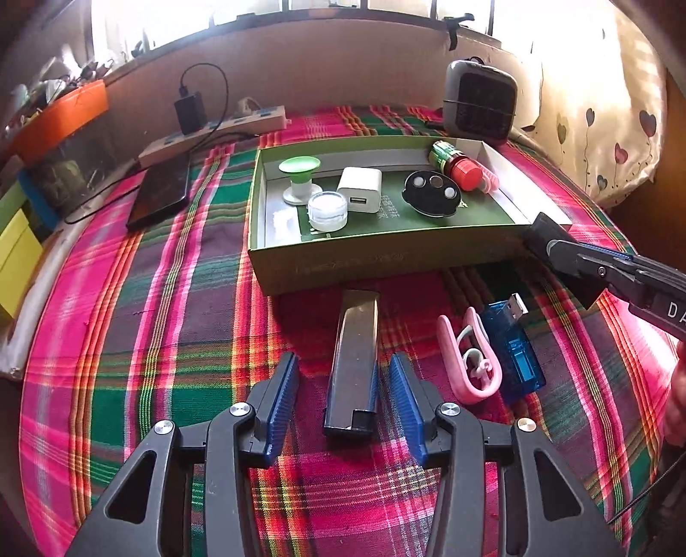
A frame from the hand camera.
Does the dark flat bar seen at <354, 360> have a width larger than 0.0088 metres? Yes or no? Yes.
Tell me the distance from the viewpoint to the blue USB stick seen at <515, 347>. 10.8 centimetres.
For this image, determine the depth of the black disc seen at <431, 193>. 19.0 centimetres.
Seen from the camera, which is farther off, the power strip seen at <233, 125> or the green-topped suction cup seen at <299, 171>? The power strip.
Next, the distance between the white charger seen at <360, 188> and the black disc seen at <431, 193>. 5.8 centimetres.
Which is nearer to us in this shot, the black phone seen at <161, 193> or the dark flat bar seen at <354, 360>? The dark flat bar.
